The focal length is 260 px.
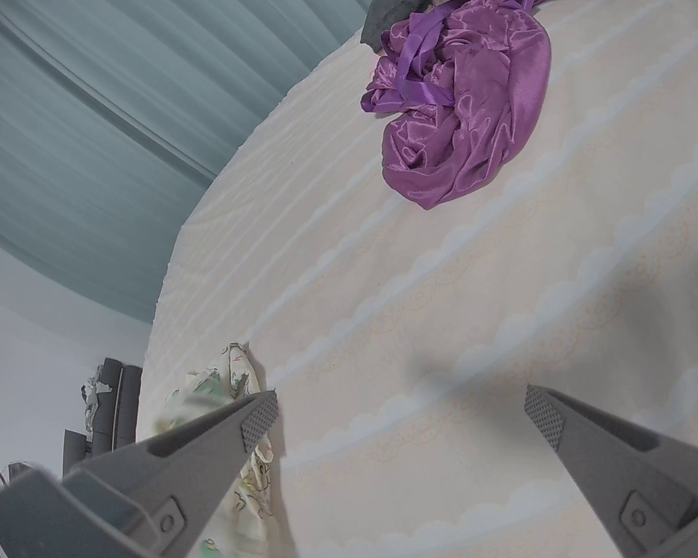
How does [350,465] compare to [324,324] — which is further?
[324,324]

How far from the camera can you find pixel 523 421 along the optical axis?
0.102 m

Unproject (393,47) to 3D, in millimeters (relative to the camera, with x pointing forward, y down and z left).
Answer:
(245, -276, -42)

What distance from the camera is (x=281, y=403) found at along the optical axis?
23.0cm

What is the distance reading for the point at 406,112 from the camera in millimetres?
224

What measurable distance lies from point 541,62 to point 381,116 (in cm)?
21.1

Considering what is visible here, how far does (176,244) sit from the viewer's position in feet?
4.139

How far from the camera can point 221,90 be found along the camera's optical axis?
1130 mm

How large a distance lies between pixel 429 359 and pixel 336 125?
16.04 inches

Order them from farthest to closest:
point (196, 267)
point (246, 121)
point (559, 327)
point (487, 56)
point (246, 121)
point (196, 267)
point (487, 56)
point (559, 327)

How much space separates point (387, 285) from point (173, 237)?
193.3cm

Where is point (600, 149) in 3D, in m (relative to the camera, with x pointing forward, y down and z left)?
(0.111, -0.084, -0.161)

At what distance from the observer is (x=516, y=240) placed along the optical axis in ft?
0.455

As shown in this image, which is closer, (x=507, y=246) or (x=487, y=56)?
(x=507, y=246)

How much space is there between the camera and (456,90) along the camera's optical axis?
0.185 metres

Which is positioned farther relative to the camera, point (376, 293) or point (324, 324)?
point (324, 324)

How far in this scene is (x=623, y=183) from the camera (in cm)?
9.6

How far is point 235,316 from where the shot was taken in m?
0.366

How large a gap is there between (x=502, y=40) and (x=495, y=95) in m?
0.128

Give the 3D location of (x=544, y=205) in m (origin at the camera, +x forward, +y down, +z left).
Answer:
(0.132, -0.045, -0.120)

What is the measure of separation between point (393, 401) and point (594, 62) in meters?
0.331

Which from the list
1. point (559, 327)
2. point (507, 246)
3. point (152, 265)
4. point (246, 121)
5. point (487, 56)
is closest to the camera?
point (559, 327)

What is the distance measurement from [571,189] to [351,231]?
0.623 feet
